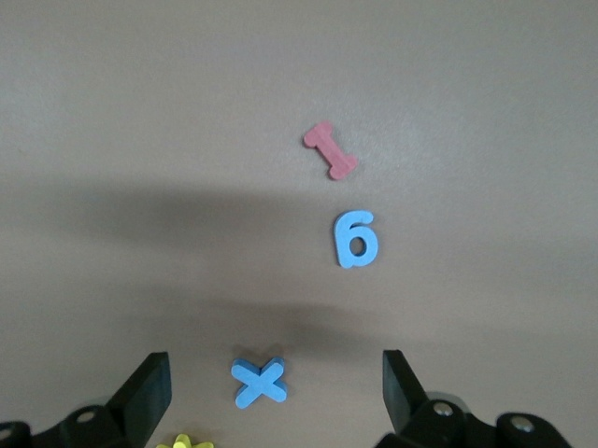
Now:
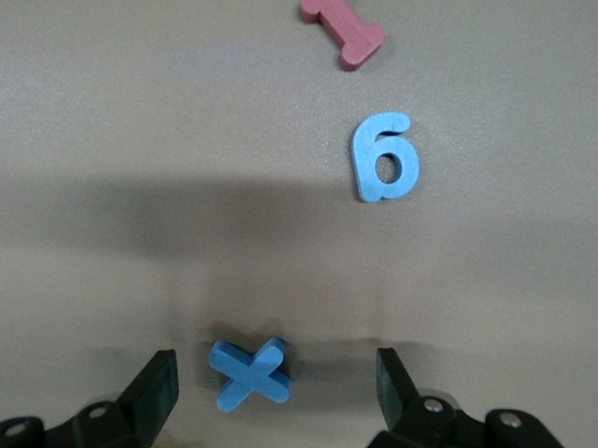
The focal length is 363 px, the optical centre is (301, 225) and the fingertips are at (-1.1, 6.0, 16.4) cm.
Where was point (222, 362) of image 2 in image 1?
[241, 373]
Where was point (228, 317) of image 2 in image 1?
[245, 342]
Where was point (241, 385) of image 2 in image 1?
[253, 389]
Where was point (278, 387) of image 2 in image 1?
[280, 391]
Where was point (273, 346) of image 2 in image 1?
[276, 362]
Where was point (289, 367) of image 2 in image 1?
[286, 377]
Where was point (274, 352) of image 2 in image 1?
[276, 366]
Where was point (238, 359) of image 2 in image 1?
[252, 371]
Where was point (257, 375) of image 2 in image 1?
[264, 382]
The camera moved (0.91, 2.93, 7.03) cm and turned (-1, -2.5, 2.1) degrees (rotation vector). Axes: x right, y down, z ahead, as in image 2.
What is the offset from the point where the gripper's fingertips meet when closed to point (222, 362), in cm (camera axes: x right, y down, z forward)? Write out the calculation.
In image 1: (241, 373)
Lens distortion: small
With the camera's turn undone = (241, 373) rotated by (1, 2.5, -2.1) degrees = (263, 367)
Parallax in x = 263 - 222 = 41 px
Pixels from centre = 263 - 301 = -38 px
Depth = (focal length × move right - pixels from centre × move ahead) / parallax = (363 × 0.91 - (-38) × 7.03) / 41 = (330.33 - (-267.14)) / 41 = 597.47 / 41 = 14.6 cm
Right of the camera = (x - centre x) × depth / focal length = (222 - 301) × 14.6 / 363 = -3.2 cm
Down from the camera = (y - centre y) × depth / focal length = (362 - 225) × 14.6 / 363 = 5.5 cm
Offset = (right, down, depth) - fingertips = (-3.2, 5.5, 14.6) - (-1.1, 6.0, 16.4) = (-2.1, -0.5, -1.8) cm
Between the fingers? maybe
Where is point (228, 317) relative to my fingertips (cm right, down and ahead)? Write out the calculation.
In image 1: (245, 342)
Lens distortion: small
With the camera's turn undone = (245, 342) rotated by (1, 2.5, -2.1) degrees = (266, 336)
Parallax in x = 266 - 228 = 38 px
Pixels from centre = 266 - 301 = -35 px
Depth = (focal length × move right - pixels from centre × move ahead) / parallax = (363 × 0.91 - (-35) × 7.03) / 38 = (330.33 - (-246.05)) / 38 = 576.38 / 38 = 15.2 cm
Right of the camera = (x - centre x) × depth / focal length = (228 - 301) × 15.2 / 363 = -3.1 cm
Down from the camera = (y - centre y) × depth / focal length = (317 - 225) × 15.2 / 363 = 3.9 cm
Offset = (right, down, depth) - fingertips = (-3.1, 3.9, 15.2) - (-1.1, 6.0, 16.4) = (-2.0, -2.1, -1.2) cm
Between the fingers? no
